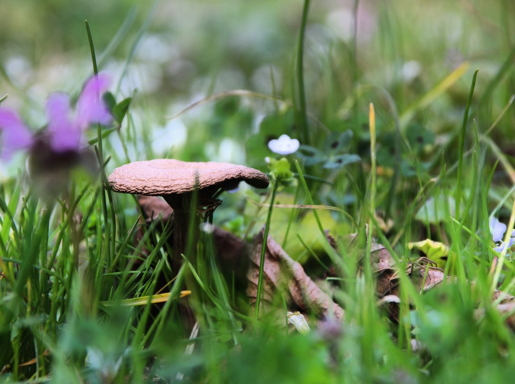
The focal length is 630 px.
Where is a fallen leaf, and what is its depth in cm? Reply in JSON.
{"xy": [288, 279], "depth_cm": 18.8}
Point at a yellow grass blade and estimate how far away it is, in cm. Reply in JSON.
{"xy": [143, 300], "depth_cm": 16.6}
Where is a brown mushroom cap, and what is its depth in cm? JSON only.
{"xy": [180, 177], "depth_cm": 16.3}
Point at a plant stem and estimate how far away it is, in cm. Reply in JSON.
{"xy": [264, 248], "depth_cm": 17.4}
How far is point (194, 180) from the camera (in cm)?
16.2
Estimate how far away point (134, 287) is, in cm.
17.1
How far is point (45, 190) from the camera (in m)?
0.139
